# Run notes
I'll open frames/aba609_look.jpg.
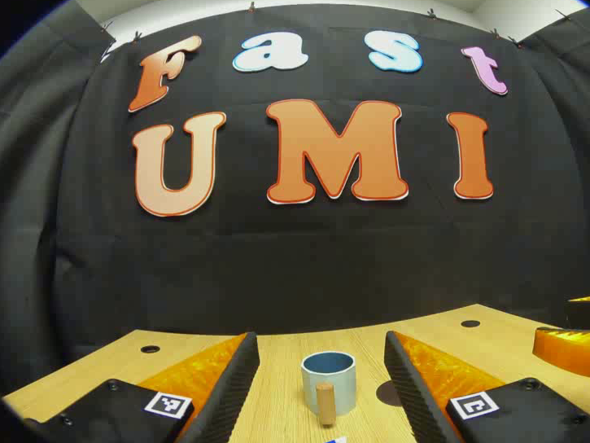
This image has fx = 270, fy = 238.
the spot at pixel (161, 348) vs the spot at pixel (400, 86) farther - The spot at pixel (400, 86).
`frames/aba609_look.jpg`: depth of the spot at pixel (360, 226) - 67.8 centimeters.
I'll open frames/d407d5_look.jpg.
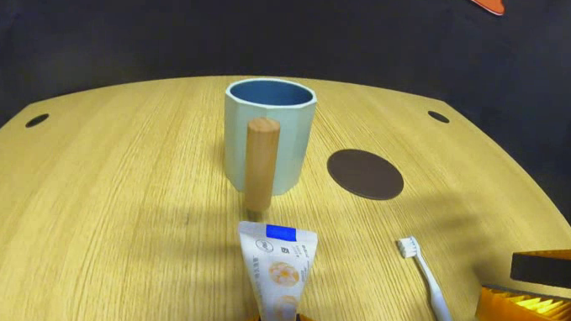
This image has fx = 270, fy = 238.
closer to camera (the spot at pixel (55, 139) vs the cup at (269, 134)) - The cup at (269, 134).
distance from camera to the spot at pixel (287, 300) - 12.0 centimeters.
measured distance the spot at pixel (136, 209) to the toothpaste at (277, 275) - 13.9 centimeters.
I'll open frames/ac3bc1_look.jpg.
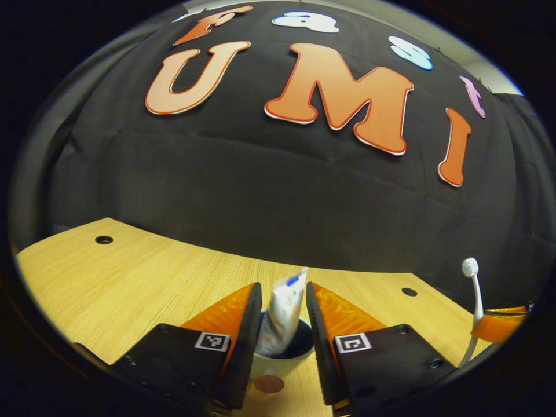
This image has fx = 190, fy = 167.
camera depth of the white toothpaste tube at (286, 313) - 10.4 centimeters.
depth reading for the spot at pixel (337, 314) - 8.9 centimeters.
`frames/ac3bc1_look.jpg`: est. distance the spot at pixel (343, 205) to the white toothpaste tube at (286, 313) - 38.2 centimeters.
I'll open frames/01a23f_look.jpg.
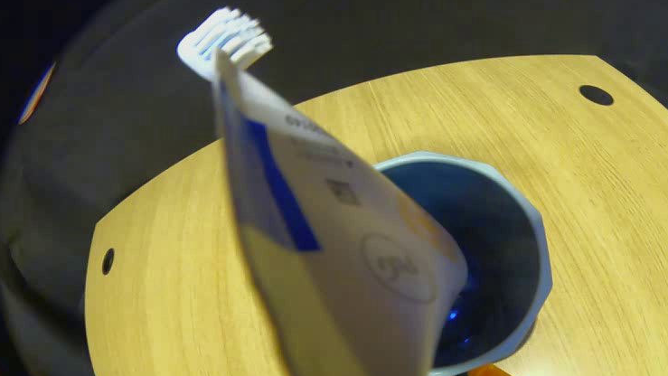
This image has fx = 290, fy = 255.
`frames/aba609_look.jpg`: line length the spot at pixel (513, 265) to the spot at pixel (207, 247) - 98.6 centimeters.
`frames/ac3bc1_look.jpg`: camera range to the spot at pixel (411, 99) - 35.3 centimeters.
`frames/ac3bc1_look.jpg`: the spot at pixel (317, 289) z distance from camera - 12.4 centimeters.
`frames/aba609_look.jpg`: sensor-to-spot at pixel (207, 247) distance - 69.8 centimeters.
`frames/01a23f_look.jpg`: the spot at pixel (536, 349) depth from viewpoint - 15.0 centimeters.
